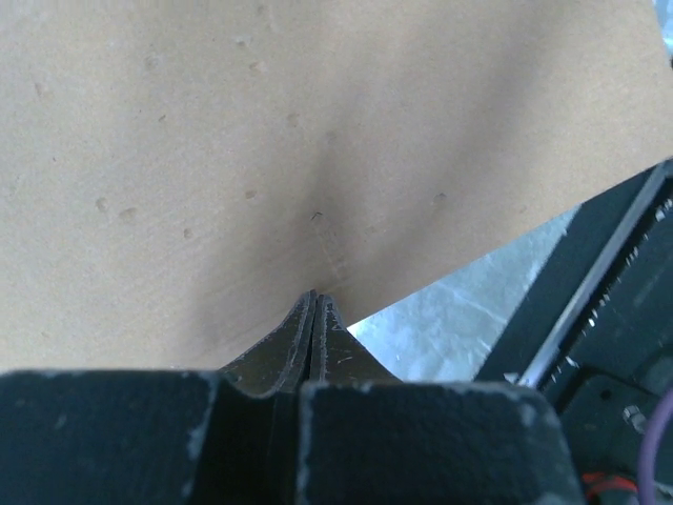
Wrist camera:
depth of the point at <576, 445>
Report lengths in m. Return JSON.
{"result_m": 0.235}

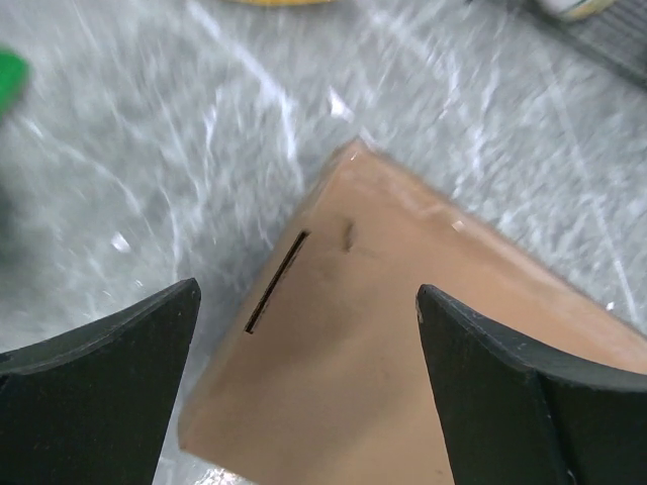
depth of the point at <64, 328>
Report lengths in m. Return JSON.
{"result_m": 0.227}

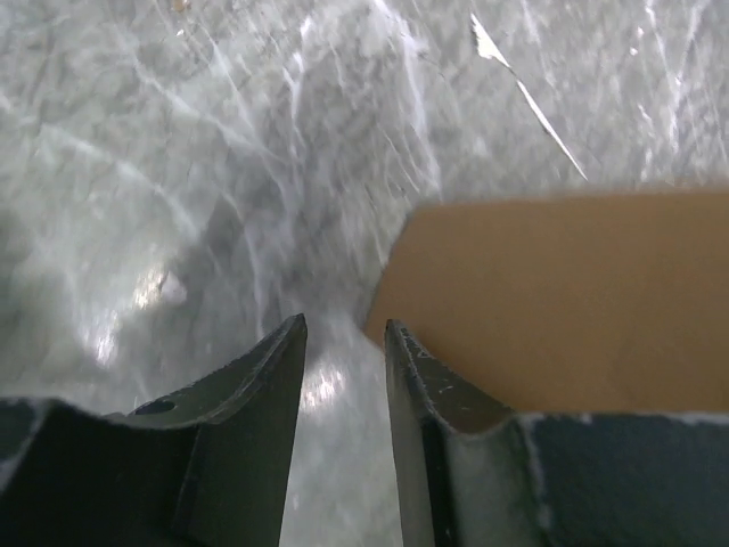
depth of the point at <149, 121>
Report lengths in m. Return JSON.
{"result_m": 0.166}

